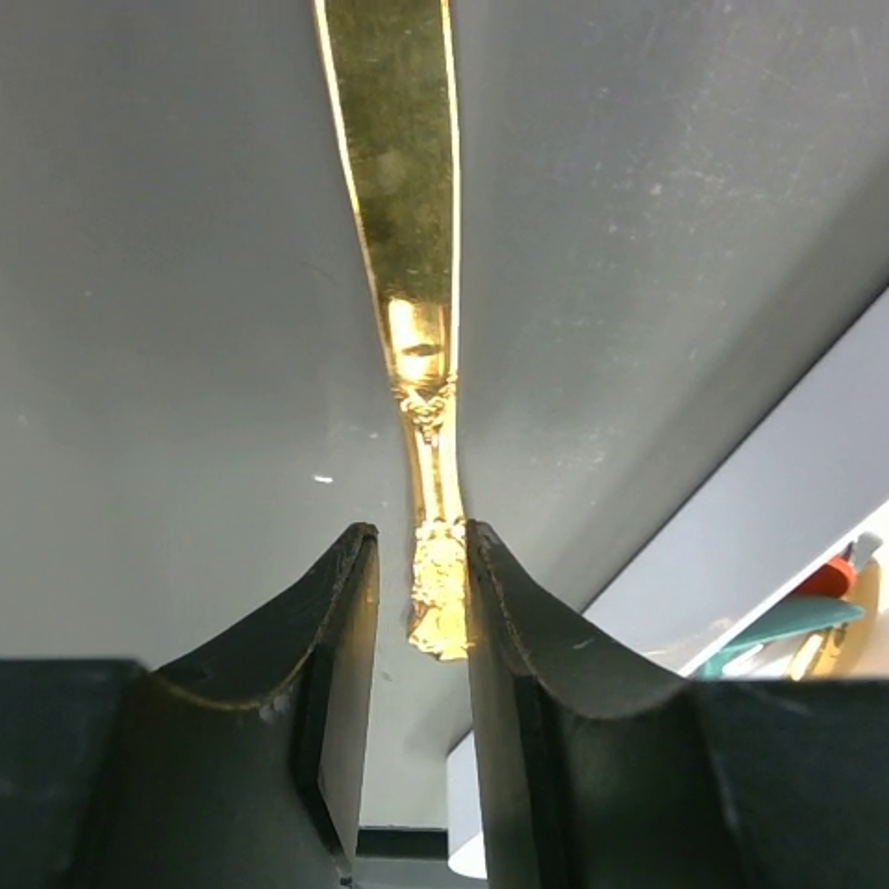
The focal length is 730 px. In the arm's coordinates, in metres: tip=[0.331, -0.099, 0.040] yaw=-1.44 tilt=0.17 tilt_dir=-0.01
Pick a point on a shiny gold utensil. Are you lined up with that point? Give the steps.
Shiny gold utensil: pixel (386, 47)
Going straight down, the gripper lands at: (416, 459)
Error right in the picture ≈ -0.004 m
Error up in the picture ≈ 0.086 m
Picture right, in the arm's axes = (cos(yaw), sin(yaw)) = (cos(-1.44), sin(-1.44)) = (0.130, -0.991)
Picture up, in the arm's axes = (-sin(yaw), cos(yaw)) = (0.991, 0.130)
Move = error right × picture right + error up × picture up = -0.004 × (0.130, -0.991) + 0.086 × (0.991, 0.130) = (0.085, 0.015) m
Goal = tip + move = (0.331, -0.099) + (0.085, 0.015) = (0.416, -0.084) m
Distance to move = √(0.085² + 0.015²) = 0.086 m
Lined up (within 0.02 m)? 0.086 ≥ 0.02, so no
